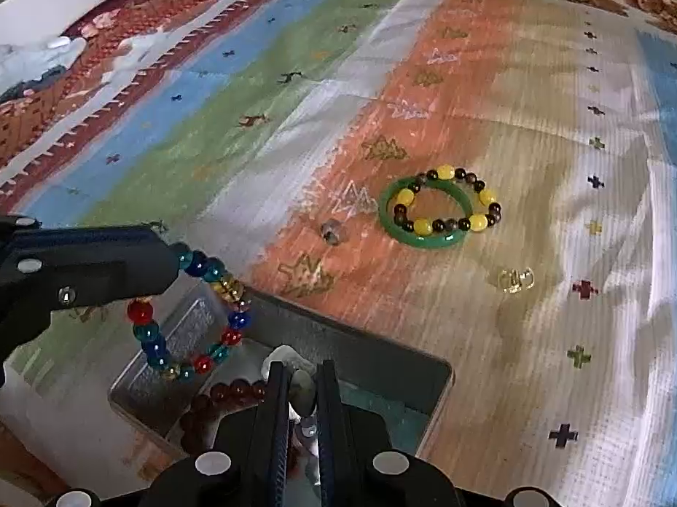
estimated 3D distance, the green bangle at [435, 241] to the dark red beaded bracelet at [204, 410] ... 19.4 centimetres
